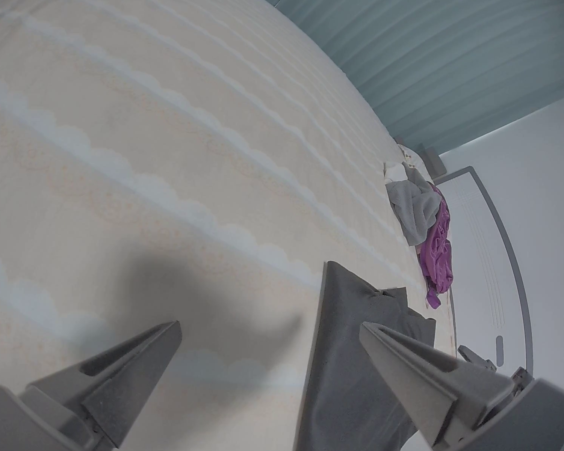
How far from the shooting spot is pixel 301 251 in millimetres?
157

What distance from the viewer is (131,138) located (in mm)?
90

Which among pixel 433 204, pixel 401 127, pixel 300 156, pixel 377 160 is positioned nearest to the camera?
pixel 300 156

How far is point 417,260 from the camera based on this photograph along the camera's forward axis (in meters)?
0.457

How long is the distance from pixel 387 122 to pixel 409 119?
0.182m

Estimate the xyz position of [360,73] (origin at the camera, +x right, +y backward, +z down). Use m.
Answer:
(0.550, -1.105, -1.054)

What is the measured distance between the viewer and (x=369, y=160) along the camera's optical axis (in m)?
0.416

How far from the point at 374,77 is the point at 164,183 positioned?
5.239ft

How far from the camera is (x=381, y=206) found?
0.351 meters

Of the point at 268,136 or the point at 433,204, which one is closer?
the point at 268,136

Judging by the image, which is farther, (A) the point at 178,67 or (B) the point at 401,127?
(B) the point at 401,127

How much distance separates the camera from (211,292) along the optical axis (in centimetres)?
9.7

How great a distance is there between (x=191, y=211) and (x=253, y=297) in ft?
0.207

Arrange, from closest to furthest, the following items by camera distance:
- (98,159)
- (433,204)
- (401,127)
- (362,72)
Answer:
(98,159)
(433,204)
(362,72)
(401,127)

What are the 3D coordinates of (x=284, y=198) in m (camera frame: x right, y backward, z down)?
(0.002, -0.164, -0.022)

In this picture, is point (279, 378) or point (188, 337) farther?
point (279, 378)

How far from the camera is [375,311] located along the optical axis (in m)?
0.174

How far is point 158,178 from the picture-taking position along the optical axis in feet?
0.315

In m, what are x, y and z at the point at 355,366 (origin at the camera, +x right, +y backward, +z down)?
(0.061, -0.131, 0.113)

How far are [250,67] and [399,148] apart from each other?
1337 mm

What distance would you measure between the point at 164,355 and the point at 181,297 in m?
0.029

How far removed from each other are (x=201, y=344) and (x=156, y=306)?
3.0cm

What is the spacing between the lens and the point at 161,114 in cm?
10.7
